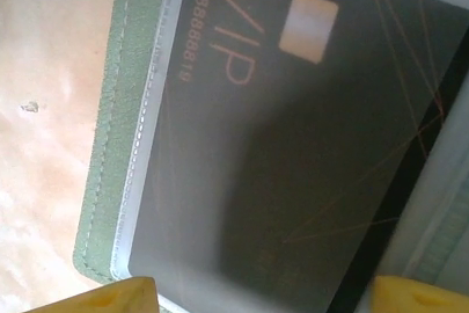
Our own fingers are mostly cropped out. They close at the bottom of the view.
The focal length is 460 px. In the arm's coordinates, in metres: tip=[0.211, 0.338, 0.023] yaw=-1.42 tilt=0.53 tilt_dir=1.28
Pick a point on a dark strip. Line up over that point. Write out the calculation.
Dark strip: at (360, 271)
Spot straight below the gripper: (286, 273)
Offset right in the picture ≈ 0.017 m
Offset up in the picture ≈ 0.005 m
Picture right, in the arm's axes = (cos(yaw), sin(yaw)) = (cos(-1.42), sin(-1.42)) = (0.150, -0.989)
Picture up, in the arm's axes = (-sin(yaw), cos(yaw)) = (0.989, 0.150)
Move = offset right × picture right + offset up × picture up = 0.017 × (0.150, -0.989) + 0.005 × (0.989, 0.150) = (0.007, -0.016) m
Target = tip + move = (0.211, 0.338) + (0.007, -0.016) = (0.218, 0.322) m
Distance to move = √(0.007² + (-0.016)²) = 0.017 m
Lined up before moving (within 0.02 m)? 0.017 < 0.02, so yes
